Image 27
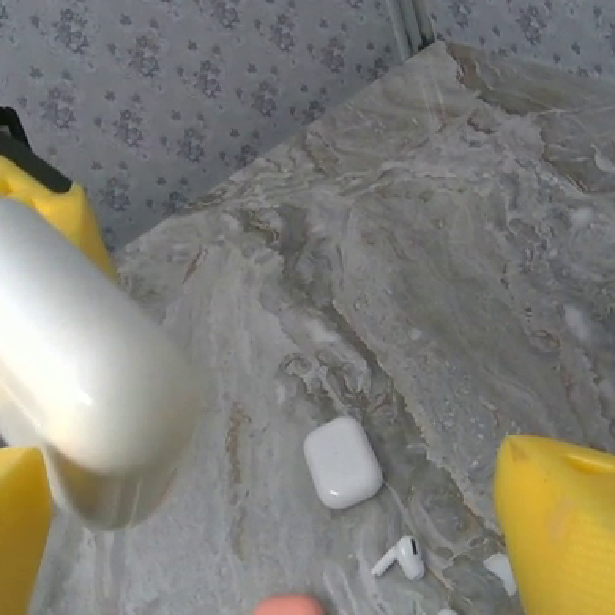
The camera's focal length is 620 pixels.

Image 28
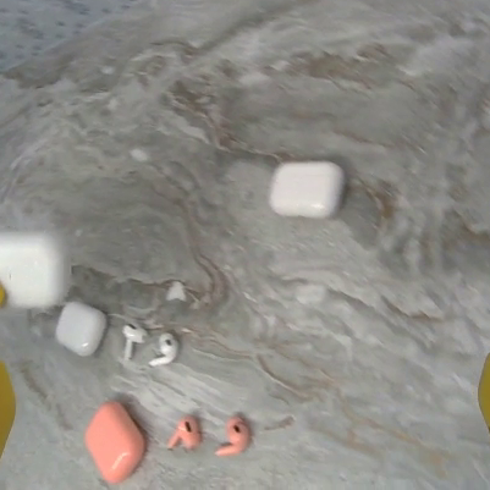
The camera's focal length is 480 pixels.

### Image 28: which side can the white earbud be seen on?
Left

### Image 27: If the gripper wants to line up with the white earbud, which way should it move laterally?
Right

